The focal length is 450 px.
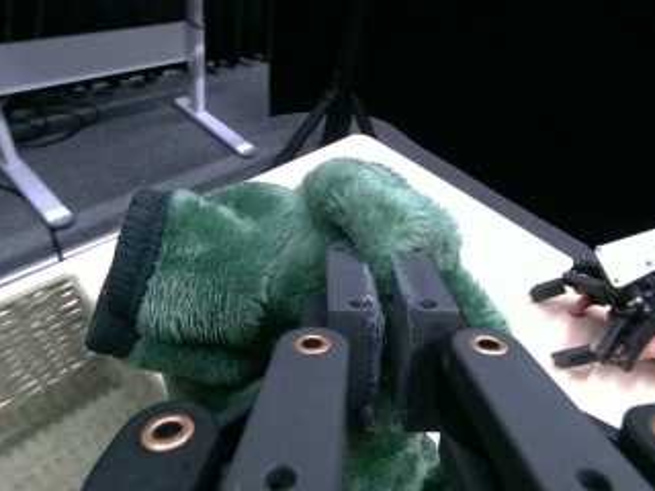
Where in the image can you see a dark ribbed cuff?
(129, 271)

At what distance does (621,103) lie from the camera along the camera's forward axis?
91.3cm

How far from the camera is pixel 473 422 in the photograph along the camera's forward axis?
0.063m

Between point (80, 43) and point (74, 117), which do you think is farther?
point (74, 117)

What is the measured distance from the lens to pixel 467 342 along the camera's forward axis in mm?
72

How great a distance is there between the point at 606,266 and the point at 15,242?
4.720 feet

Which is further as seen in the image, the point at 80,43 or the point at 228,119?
the point at 228,119

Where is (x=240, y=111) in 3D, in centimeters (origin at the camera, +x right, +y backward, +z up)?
(-39.6, -203.5, 61.3)

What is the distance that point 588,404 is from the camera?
45.9cm

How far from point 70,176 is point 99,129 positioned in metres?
0.310

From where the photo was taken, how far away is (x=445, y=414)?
0.077m

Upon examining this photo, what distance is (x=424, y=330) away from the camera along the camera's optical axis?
7.9cm

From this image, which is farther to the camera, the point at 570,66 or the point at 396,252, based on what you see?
the point at 570,66

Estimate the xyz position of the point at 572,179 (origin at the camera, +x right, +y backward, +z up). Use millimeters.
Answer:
(589, -1055, 160)

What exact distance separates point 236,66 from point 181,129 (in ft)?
2.320

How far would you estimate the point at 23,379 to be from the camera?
35.0 centimetres

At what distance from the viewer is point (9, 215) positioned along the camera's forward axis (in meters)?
1.339

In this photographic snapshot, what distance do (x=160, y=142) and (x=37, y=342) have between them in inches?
61.50
